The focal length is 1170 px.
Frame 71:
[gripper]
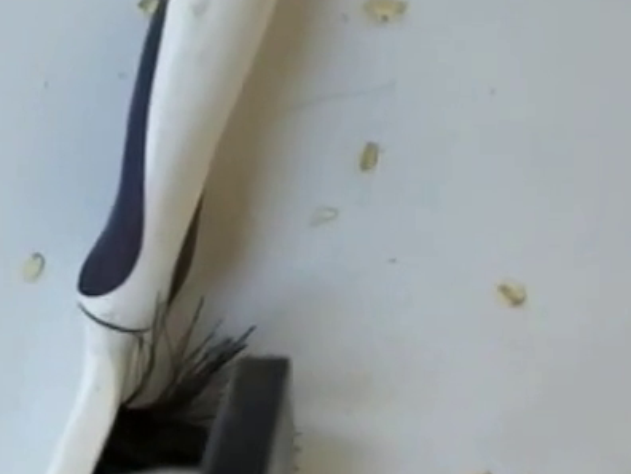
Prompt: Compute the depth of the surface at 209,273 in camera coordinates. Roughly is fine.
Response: 32 cm.

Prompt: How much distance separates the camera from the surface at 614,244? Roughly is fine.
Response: 31 cm.

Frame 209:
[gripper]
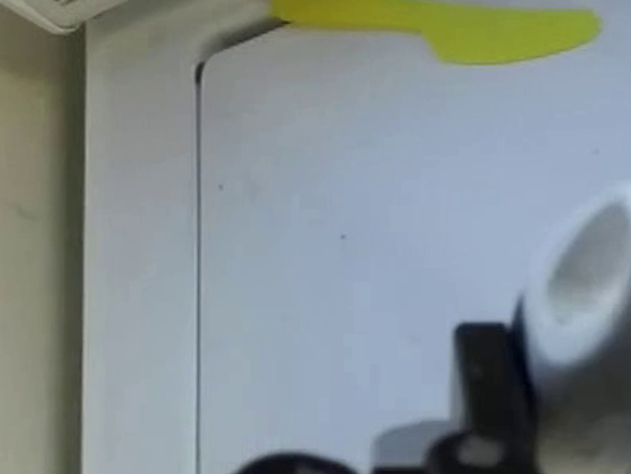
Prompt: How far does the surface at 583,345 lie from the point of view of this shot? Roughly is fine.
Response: 16 cm.

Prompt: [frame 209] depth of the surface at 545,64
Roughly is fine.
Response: 42 cm.

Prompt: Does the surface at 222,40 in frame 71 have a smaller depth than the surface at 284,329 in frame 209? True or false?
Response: True.

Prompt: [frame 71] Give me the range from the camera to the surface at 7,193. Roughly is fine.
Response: 31 cm.

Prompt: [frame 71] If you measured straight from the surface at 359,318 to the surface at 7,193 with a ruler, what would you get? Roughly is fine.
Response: 10 cm.

